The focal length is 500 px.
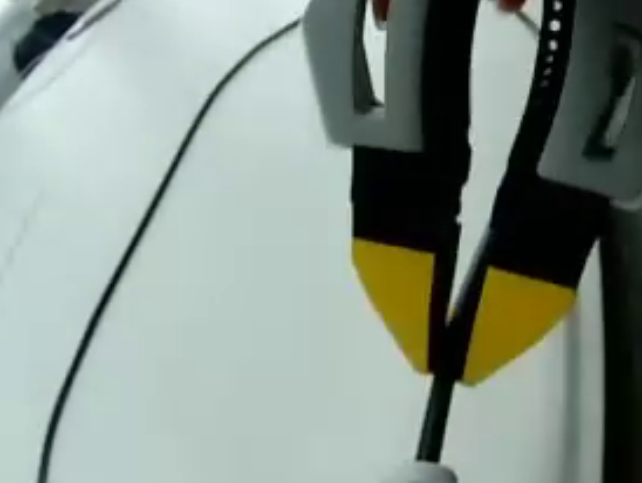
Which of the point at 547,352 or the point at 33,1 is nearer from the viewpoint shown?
the point at 547,352

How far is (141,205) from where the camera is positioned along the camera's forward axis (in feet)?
1.325

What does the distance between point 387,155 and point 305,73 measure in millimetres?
339

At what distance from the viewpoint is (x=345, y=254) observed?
276 mm

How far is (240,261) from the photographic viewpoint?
30.9 cm

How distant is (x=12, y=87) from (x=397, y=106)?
1.626m

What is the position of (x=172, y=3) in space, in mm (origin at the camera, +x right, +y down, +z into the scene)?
(-279, -423, 790)

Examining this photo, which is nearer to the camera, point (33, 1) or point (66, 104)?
point (66, 104)

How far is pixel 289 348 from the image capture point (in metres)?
0.255

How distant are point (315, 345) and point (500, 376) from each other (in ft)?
0.311

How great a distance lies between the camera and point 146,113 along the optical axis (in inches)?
20.31

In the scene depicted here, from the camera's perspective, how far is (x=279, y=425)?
0.231 meters

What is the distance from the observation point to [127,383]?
29.3 cm

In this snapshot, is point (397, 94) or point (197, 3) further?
point (197, 3)

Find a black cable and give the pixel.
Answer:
[448,385]

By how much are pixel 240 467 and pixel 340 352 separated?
3.06 inches

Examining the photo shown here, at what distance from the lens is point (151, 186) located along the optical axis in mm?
414

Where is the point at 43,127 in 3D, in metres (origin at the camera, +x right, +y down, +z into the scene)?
(-0.456, -0.190, 0.702)
